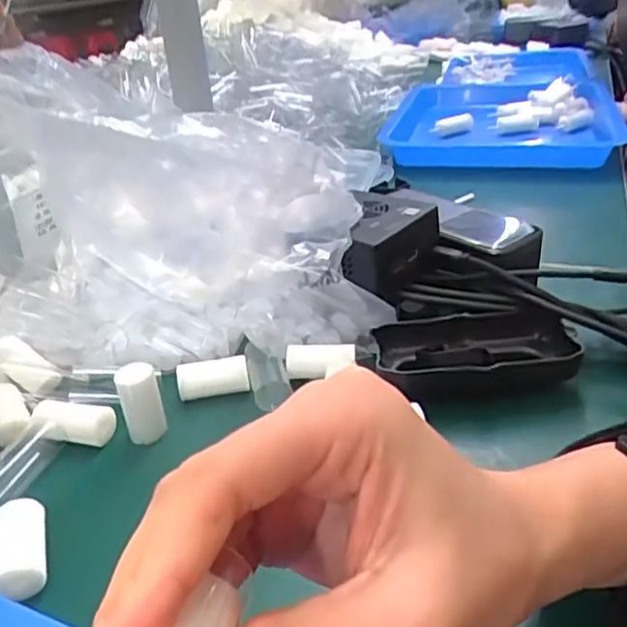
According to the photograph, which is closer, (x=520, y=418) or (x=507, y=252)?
(x=520, y=418)

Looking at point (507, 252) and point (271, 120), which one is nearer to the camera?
point (507, 252)

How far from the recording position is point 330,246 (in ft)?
1.119

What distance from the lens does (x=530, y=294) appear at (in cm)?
37.3

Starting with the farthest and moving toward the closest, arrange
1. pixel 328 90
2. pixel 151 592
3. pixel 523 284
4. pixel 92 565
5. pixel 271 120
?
1. pixel 328 90
2. pixel 271 120
3. pixel 523 284
4. pixel 92 565
5. pixel 151 592

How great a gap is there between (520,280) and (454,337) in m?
0.052

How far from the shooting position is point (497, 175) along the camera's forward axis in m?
0.669

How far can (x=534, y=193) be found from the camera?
2.041 feet

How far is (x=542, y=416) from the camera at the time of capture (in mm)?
338

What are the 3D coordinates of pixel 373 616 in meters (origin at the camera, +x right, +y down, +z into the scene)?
(0.013, 0.064, 0.134)

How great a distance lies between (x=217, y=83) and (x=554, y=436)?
60.6cm

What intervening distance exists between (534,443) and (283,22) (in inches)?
37.82

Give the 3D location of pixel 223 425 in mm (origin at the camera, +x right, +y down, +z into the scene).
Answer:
(-51, 63, 359)

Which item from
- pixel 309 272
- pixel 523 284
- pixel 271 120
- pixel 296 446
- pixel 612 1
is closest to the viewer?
pixel 296 446

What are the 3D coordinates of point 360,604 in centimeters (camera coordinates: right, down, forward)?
(1.0, 6.2, 13.6)

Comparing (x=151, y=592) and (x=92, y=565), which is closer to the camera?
(x=151, y=592)

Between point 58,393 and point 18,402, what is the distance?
0.021 metres

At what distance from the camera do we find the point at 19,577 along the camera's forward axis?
0.257 meters

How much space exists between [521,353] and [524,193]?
29.8 cm

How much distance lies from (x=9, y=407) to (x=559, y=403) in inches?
11.83

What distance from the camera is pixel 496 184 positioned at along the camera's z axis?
0.647m

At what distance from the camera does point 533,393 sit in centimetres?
34.5

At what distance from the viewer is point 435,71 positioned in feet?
4.008
